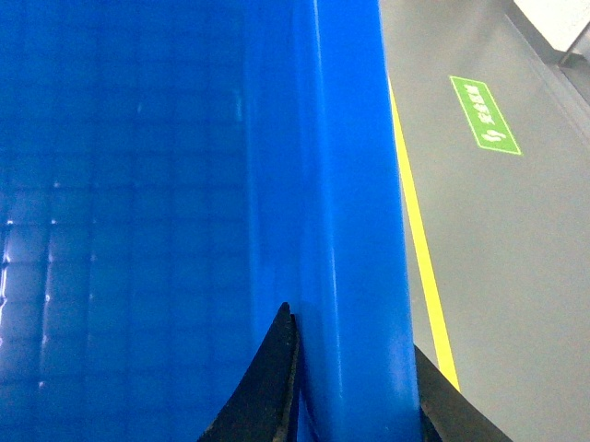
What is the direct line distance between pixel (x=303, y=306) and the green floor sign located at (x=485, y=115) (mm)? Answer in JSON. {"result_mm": 2257}
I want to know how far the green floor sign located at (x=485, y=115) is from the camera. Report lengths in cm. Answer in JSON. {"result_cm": 200.5}
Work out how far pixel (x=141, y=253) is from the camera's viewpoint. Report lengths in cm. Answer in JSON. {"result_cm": 20.9}
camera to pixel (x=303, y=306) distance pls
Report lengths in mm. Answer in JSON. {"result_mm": 81}
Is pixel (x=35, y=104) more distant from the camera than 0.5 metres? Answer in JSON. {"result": false}
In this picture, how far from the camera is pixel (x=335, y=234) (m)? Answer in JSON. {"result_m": 0.067}
